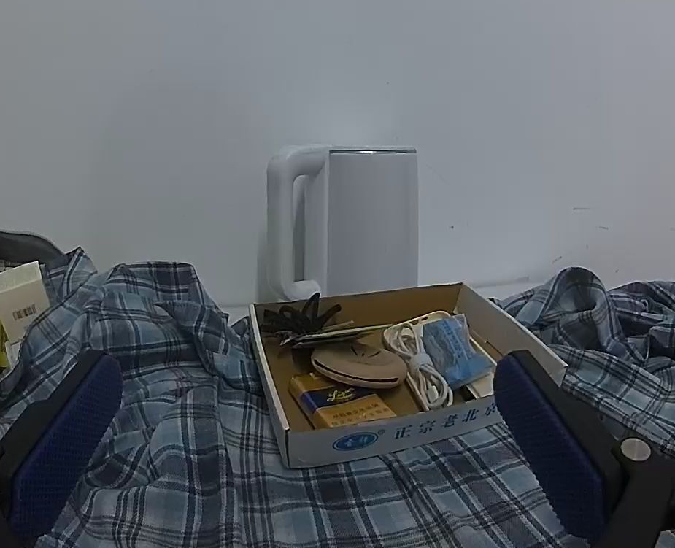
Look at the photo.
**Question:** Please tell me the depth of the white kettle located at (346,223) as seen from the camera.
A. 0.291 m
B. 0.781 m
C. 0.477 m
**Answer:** C

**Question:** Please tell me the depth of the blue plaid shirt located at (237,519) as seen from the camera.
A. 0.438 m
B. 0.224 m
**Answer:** B

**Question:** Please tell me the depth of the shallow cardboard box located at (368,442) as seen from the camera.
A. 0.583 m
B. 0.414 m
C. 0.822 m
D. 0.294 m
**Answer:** D

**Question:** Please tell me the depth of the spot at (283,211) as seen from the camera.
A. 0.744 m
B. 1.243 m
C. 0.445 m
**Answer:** C

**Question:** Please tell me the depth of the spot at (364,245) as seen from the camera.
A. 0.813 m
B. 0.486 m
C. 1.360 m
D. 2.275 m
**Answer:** B

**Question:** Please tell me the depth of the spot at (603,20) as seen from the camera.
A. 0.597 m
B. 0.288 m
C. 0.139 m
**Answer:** A

